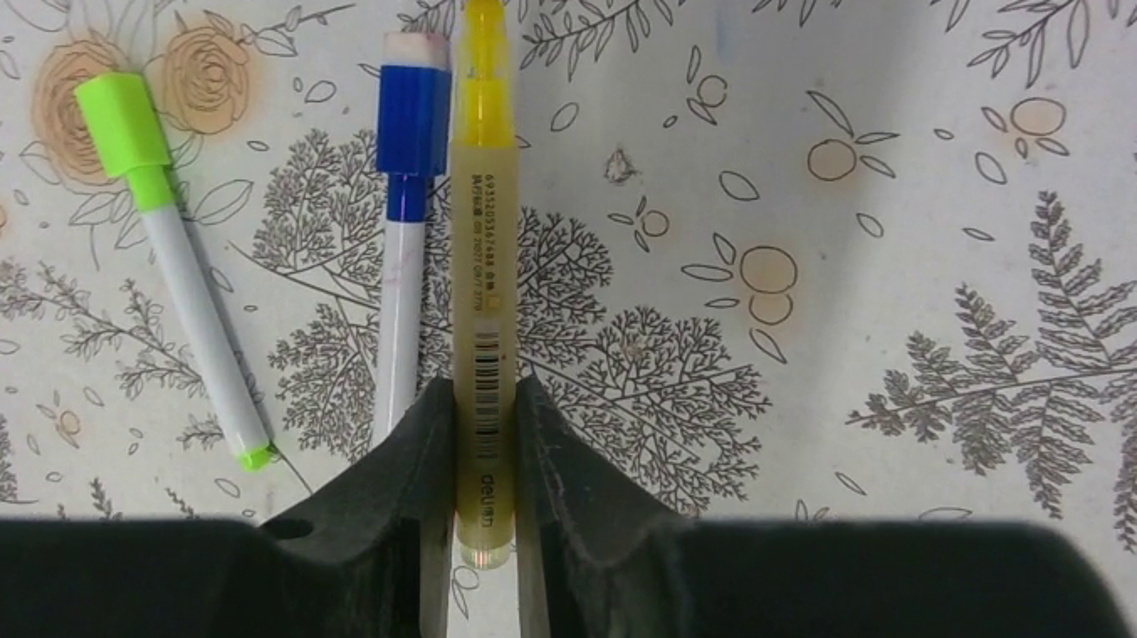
- Quick one: tapping the bright green cap at (113, 96) to move it nearer the blue-ended pen at (415, 79). right or left side, as seen in the image?
- left
- Were the blue-ended pen at (415, 79) and the bright green cap at (113, 96) swapped, would the camera then see the bright green cap at (113, 96) to the left or right of the blue-ended pen at (415, 79)?
- right
- Suppose scene points in front of the lens get negative z values. Which object's z is the maximum of the two, the yellow pen at (484, 130) or the bright green cap at (113, 96)?
- the yellow pen
- If you moved straight from the lens to each object at the same pace, which trip, to the bright green cap at (113, 96) or the yellow pen at (484, 130), would be quicker?
- the yellow pen
